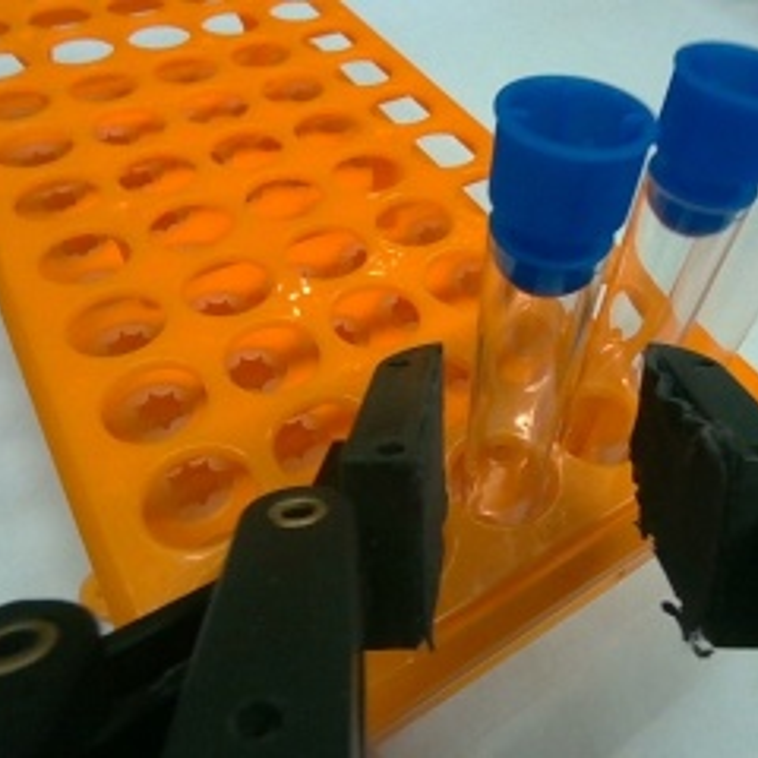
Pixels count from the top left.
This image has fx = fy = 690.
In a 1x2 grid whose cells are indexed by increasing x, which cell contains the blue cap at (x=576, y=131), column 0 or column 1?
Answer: column 1
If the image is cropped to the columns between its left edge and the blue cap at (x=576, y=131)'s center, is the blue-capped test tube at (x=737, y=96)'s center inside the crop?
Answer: no
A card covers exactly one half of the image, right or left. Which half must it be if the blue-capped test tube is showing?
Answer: left
